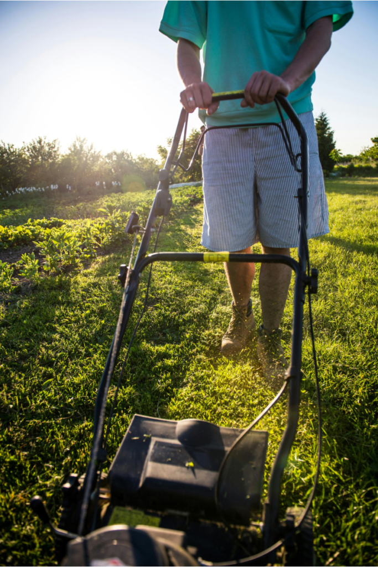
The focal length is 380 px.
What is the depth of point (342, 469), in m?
1.04
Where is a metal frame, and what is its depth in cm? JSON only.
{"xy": [255, 258], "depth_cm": 91.5}
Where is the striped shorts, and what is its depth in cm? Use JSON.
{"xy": [258, 188], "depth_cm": 131.0}
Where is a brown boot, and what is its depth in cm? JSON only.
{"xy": [272, 355], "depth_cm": 140.0}
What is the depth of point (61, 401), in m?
1.34
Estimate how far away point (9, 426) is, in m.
1.26
